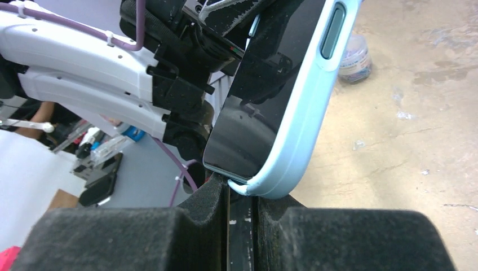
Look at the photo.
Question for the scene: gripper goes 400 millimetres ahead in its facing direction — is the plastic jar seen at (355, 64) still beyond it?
no
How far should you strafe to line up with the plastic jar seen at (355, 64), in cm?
18 centimetres right
